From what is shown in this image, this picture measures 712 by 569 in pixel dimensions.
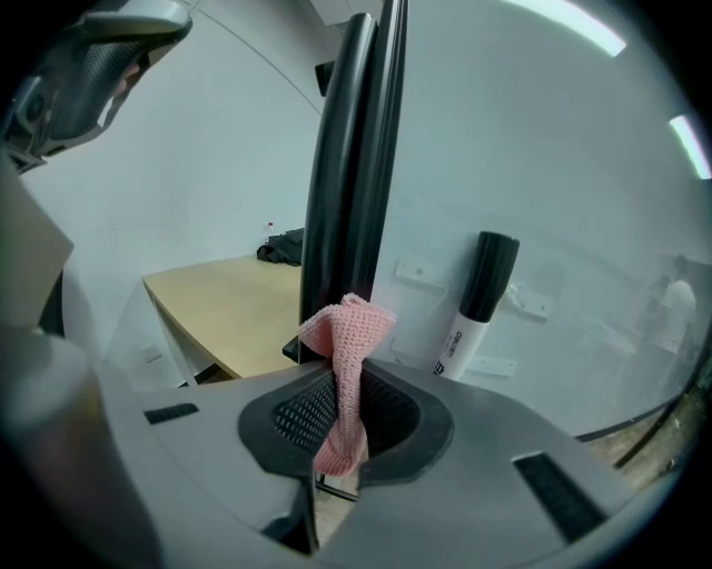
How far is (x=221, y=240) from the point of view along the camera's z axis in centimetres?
83.1

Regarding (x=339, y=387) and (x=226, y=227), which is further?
(x=226, y=227)

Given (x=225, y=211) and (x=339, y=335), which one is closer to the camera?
(x=339, y=335)

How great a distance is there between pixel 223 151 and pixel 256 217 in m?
0.465

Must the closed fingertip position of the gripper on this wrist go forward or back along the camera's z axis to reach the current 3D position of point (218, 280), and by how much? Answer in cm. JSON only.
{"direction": "forward", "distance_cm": 46.0}

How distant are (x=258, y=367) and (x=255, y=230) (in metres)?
1.054

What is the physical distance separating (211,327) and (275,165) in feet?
3.899

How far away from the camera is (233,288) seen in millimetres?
528

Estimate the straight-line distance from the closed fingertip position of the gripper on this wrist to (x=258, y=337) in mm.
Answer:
301

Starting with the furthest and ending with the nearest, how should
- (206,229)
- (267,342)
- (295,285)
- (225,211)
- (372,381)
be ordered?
(225,211) → (206,229) → (295,285) → (267,342) → (372,381)

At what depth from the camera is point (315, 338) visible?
10.1cm

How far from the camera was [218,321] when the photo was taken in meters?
0.338

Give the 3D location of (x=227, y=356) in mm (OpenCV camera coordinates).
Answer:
(-232, 142, 254)

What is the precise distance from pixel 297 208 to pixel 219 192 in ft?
2.293

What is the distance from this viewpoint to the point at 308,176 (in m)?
1.363

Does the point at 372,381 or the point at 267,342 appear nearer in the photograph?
the point at 372,381

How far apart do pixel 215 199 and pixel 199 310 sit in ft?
2.369

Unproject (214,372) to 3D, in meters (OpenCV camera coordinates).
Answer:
(-1.023, 0.691, 0.937)

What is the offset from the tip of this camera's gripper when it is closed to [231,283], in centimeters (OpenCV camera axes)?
(-45.3, -3.7, 45.5)

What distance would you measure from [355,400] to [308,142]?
5.732 ft

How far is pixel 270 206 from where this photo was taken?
1.097 meters

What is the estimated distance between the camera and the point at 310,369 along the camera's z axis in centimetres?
8.7

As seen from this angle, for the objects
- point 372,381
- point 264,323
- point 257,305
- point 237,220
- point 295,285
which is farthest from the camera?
point 237,220

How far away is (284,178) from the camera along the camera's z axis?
1126mm

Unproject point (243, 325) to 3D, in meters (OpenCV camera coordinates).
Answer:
(-0.260, 0.108, 0.351)

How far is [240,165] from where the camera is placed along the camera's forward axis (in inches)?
30.72

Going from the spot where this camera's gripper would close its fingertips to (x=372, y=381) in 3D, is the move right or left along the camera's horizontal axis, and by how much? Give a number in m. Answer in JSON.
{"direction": "right", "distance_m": 0.017}
